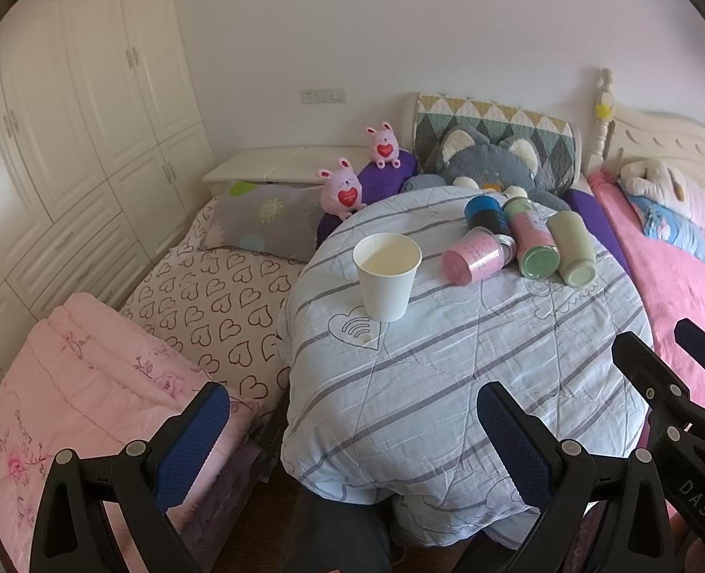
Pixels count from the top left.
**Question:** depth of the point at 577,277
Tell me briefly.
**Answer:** 351 millimetres, roughly.

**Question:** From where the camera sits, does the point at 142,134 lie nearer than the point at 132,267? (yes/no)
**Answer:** yes

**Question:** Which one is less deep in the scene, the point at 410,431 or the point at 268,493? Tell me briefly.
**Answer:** Closer: the point at 410,431

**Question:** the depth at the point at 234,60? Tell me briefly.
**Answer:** 1252 millimetres, roughly.

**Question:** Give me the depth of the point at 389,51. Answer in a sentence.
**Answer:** It's about 1022 millimetres away.

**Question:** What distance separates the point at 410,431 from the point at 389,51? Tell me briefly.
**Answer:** Roughly 1412 millimetres.

